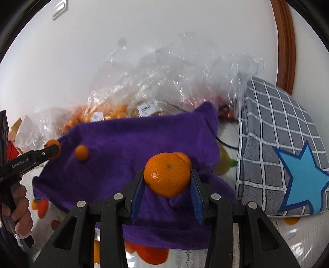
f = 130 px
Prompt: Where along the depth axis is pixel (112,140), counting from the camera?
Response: It's 26.8cm away.

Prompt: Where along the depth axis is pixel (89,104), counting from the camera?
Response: It's 34.5cm away.

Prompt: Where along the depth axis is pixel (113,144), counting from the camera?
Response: It's 25.4cm away.

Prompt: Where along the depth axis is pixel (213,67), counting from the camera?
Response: It's 19.7cm away.

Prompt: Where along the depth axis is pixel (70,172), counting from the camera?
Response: It's 20.4cm away.

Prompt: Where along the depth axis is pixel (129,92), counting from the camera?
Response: It's 33.0cm away.

